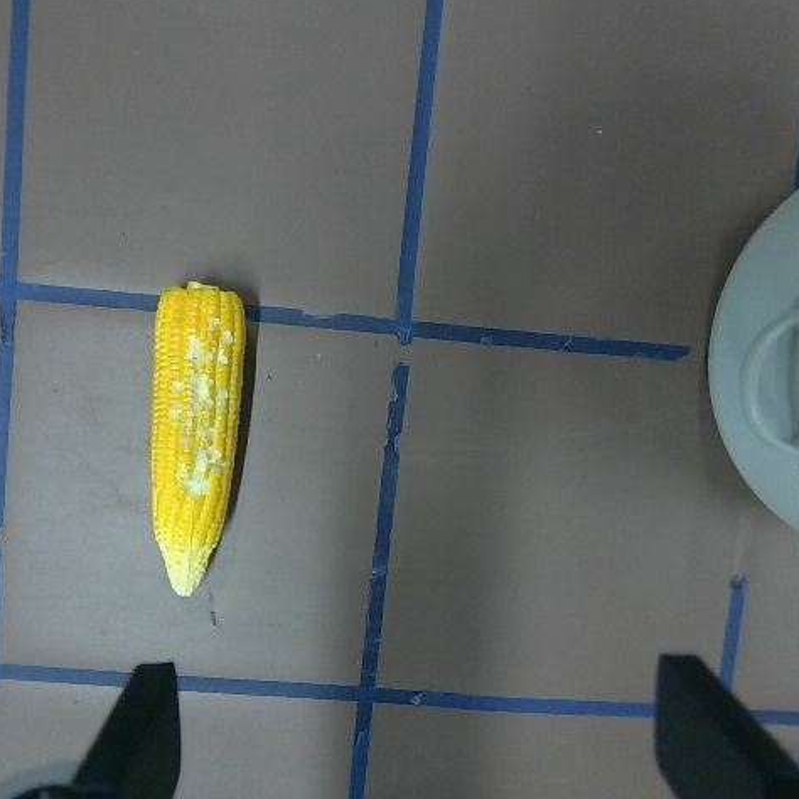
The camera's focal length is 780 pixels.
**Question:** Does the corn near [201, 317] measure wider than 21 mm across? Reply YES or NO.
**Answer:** YES.

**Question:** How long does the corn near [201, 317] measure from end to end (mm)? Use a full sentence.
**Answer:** Lengthwise, the corn near [201, 317] comes in at around 189 mm.

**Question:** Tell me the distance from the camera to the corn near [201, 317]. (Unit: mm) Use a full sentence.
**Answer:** From where the picture was taken, the corn near [201, 317] is about 442 mm away.

